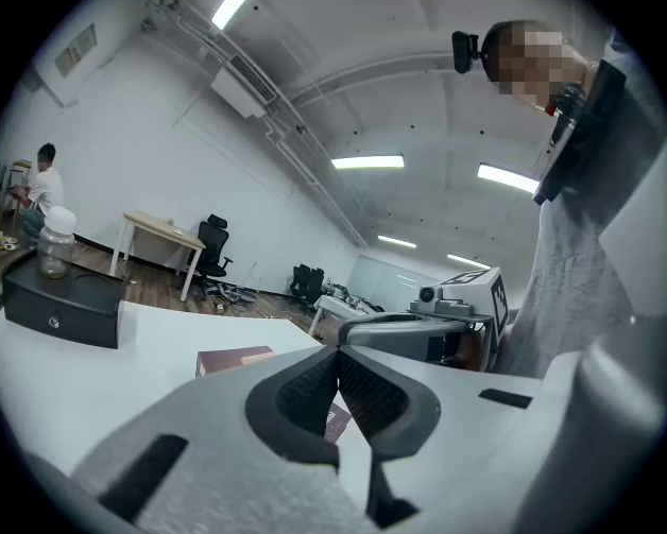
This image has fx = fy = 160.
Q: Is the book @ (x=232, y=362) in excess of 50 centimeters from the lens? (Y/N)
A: N
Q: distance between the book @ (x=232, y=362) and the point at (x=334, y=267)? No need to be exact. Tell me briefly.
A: Roughly 526 centimeters.
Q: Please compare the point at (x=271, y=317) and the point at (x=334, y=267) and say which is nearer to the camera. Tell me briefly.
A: The point at (x=271, y=317), by the look of it.
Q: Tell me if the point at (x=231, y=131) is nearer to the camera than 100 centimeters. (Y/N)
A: N
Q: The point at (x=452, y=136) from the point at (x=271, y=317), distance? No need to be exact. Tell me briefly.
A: Around 411 centimeters, point to point.
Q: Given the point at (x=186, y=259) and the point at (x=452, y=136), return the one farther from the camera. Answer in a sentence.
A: The point at (x=186, y=259) is deeper.
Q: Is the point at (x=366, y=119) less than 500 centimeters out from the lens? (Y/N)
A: Y
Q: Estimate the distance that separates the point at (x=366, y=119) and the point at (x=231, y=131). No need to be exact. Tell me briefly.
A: 231 centimeters or so.
